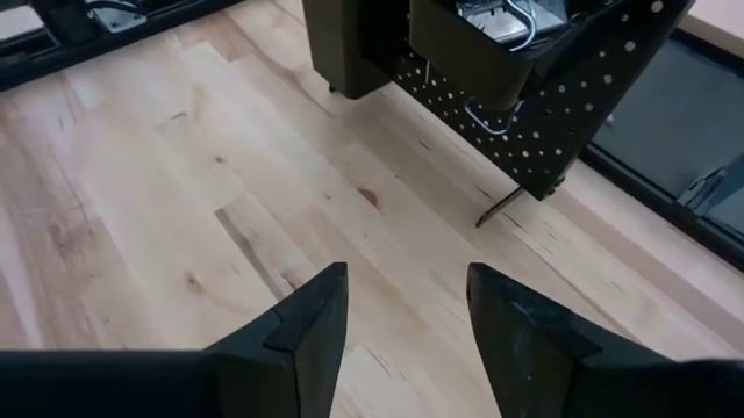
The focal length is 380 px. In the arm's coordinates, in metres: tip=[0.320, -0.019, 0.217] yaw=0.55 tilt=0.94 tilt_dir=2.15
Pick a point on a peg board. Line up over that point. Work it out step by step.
Peg board: pixel (556, 122)
Going straight down, the gripper lands at: (398, 389)
Error right in the image ~ 0.136 m
Error up in the image ~ 0.190 m
Image right, in the arm's axes = (cos(yaw), sin(yaw)) = (cos(0.55), sin(0.55)) = (0.853, 0.523)
Image up, in the arm's axes = (-sin(yaw), cos(yaw)) = (-0.523, 0.853)
Move = error right * image right + error up * image up = 0.136 * (0.853, 0.523) + 0.190 * (-0.523, 0.853) = (0.017, 0.233) m
New position = tip + move = (0.320, -0.019) + (0.017, 0.233) = (0.337, 0.214) m
Length of the move = sqrt(0.017**2 + 0.233**2) = 0.234 m
Lined up already (within 0.02 m)? 0.234 >= 0.02, so no
